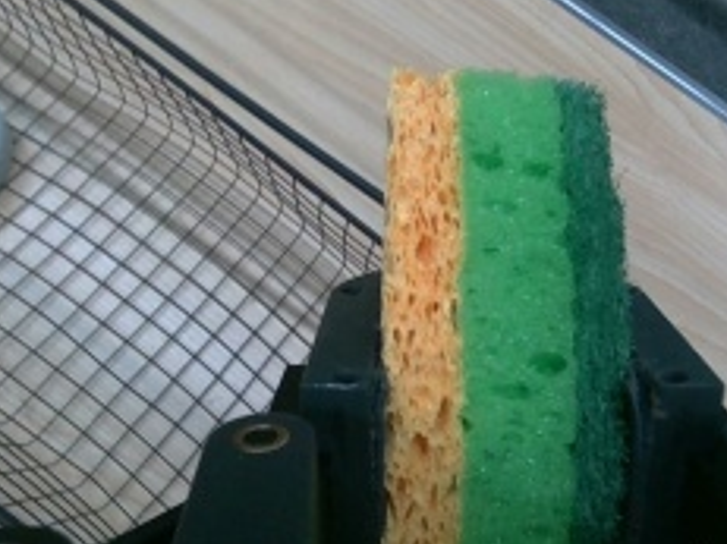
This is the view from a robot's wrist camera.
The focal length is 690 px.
**Question:** From the camera, how far is the point at x=23, y=347 in millimetres? No need to be exact.
**Answer:** 296

**Question:** How far into the scene is the sponge near x=508, y=363, counting from the camera in millimetres? No need to be exact.
**Answer:** 74

**Question:** Of the two, the point at x=461, y=121 and the point at x=143, y=139, which is closest to the camera?
**Answer:** point at x=461, y=121

